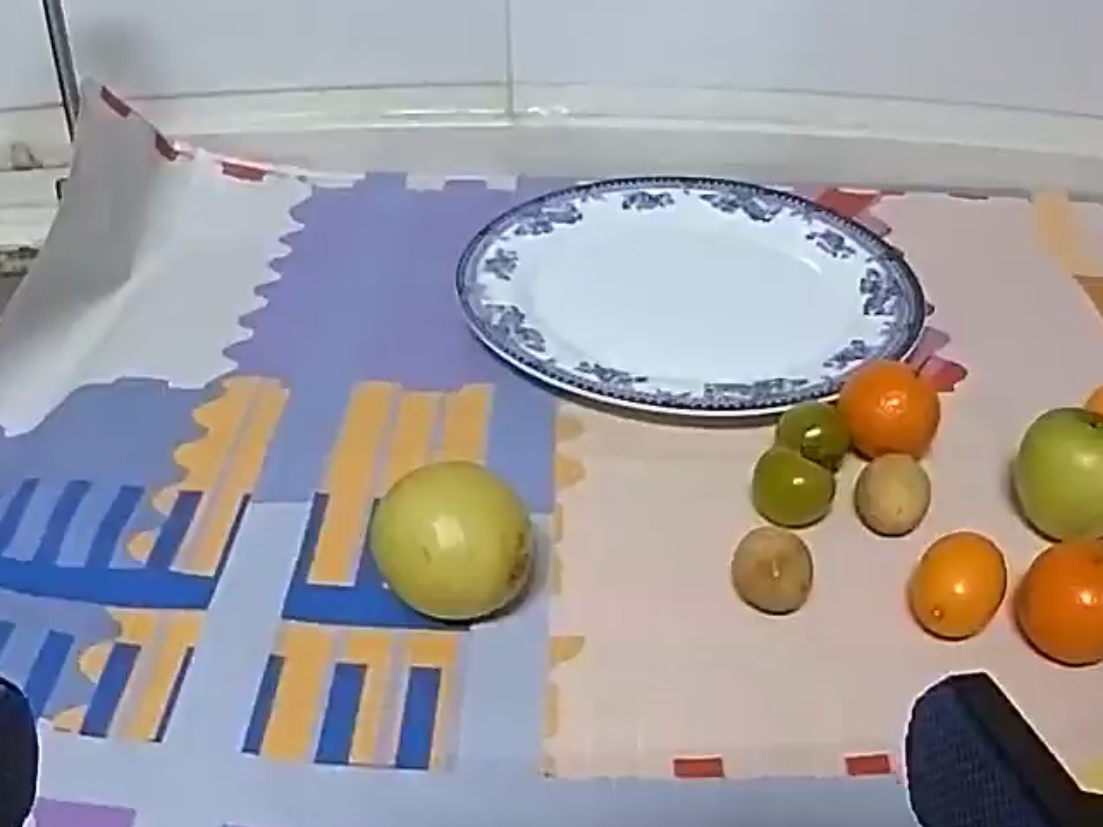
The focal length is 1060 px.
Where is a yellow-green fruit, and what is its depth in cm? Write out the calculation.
Pixel: (449, 535)
Opposite edges: (395, 483), (513, 601)
Apparent size = sqrt((513 - 395)**2 + (601 - 483)**2) = 167 px
Actual size ~ 5.1 cm
Distance from the camera = focal length * actual size / apparent size = 1060 * 5.1 / 167 = 32.4 cm
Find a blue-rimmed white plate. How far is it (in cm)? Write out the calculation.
Pixel: (659, 294)
Opposite edges: (458, 291), (924, 303)
Apparent size = sqrt((924 - 458)**2 + (303 - 291)**2) = 466 px
Actual size ~ 21.7 cm
Distance from the camera = focal length * actual size / apparent size = 1060 * 21.7 / 466 = 49.4 cm
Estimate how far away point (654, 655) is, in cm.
31.5
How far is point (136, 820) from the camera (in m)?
0.269
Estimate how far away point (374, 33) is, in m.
0.567
